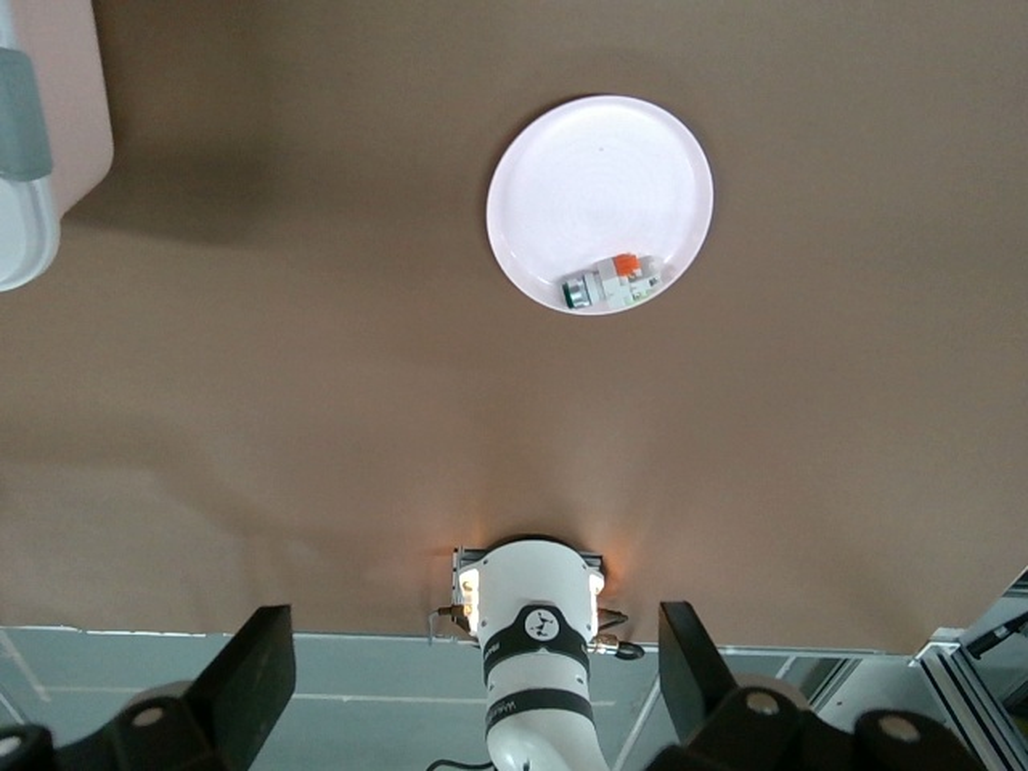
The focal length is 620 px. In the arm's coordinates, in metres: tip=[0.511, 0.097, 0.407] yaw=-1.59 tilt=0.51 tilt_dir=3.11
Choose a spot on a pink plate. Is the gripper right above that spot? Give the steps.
Pink plate: at (599, 177)
Where the gripper would land: (500, 167)
Offset right in the image ≈ 0.080 m
Offset up in the image ≈ -0.012 m
Image right, in the arm's axes = (cos(yaw), sin(yaw)) = (cos(-1.59), sin(-1.59)) = (-0.019, -1.000)
Image up, in the arm's axes = (-sin(yaw), cos(yaw)) = (1.000, -0.019)
Move = offset right * image right + offset up * image up = 0.080 * (-0.019, -1.000) + (-0.012) * (1.000, -0.019) = (-0.014, -0.080) m
Target = tip + move = (0.511, 0.097) + (-0.014, -0.080) = (0.497, 0.017) m
Distance to move = sqrt((-0.014)^2 + (-0.080)^2) = 0.081 m
Lined up (within 0.02 m)? 0.081 >= 0.02, so no
